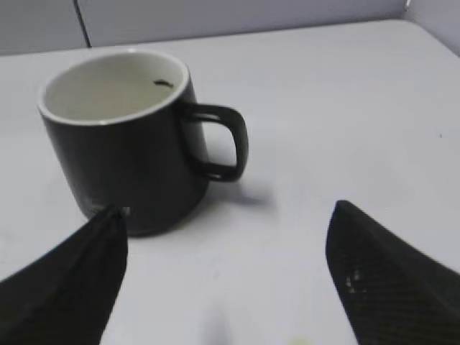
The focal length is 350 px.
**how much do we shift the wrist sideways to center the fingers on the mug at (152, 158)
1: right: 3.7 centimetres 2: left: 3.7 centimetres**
2

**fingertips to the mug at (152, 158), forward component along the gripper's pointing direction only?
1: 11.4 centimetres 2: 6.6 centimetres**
2

